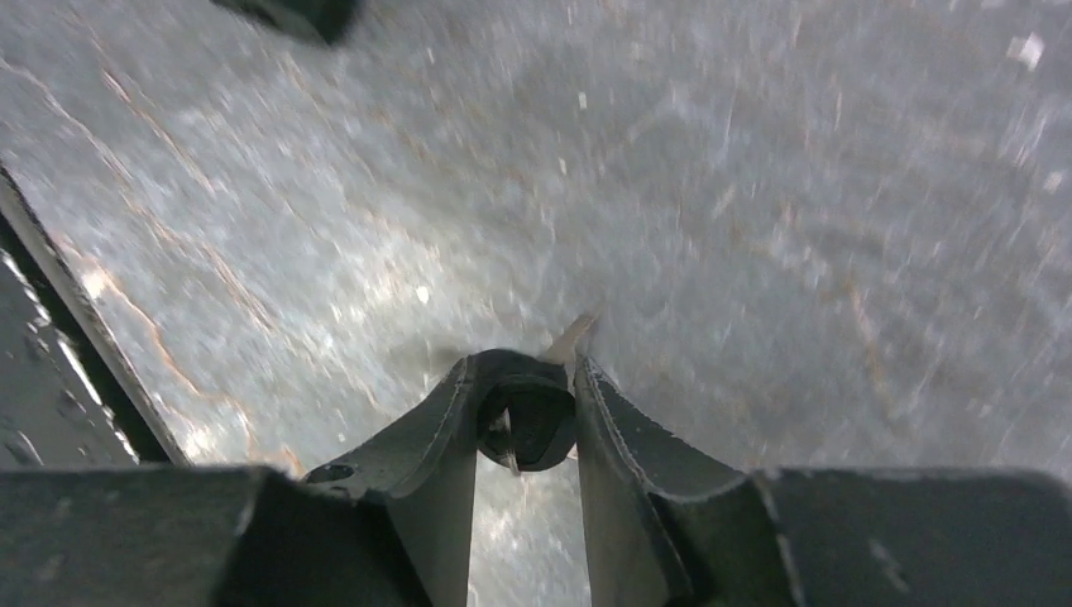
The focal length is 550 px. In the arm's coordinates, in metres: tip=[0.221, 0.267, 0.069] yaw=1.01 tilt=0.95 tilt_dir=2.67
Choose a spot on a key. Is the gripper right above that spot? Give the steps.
Key: pixel (532, 424)
Spot straight below the gripper: (529, 368)
Error right in the picture ~ 0.001 m
Error up in the picture ~ -0.015 m
Picture right, in the arm's axes = (cos(yaw), sin(yaw)) = (cos(1.01), sin(1.01)) = (0.532, 0.847)
Picture up, in the arm's axes = (-sin(yaw), cos(yaw)) = (-0.847, 0.532)
Move = error right * picture right + error up * picture up = 0.001 * (0.532, 0.847) + (-0.015) * (-0.847, 0.532) = (0.013, -0.007) m
Target = tip + move = (0.221, 0.267) + (0.013, -0.007) = (0.234, 0.260) m
Length of the move = sqrt(0.013**2 + (-0.007)**2) = 0.015 m
Lined up (within 0.02 m)? 0.015 < 0.02, so yes
